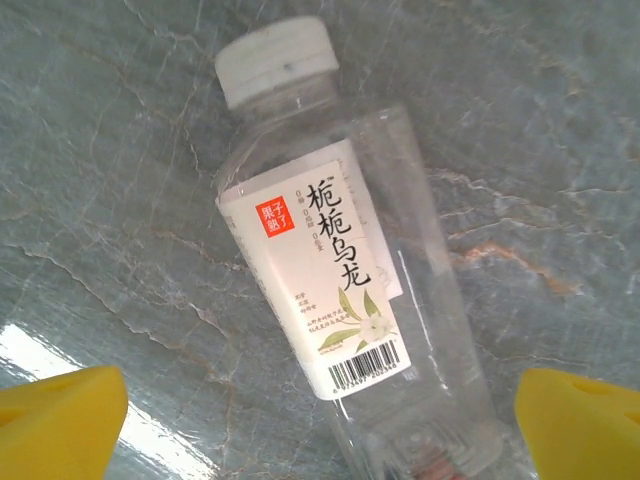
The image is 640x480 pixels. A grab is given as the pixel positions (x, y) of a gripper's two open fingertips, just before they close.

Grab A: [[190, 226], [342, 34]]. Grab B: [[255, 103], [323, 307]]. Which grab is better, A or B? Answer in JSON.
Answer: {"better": "A", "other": "too_narrow"}

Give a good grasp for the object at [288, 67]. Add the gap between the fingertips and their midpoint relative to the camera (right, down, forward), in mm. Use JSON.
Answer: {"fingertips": [[196, 244], [370, 196]], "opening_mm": 70, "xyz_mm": [-10, -8, 152]}

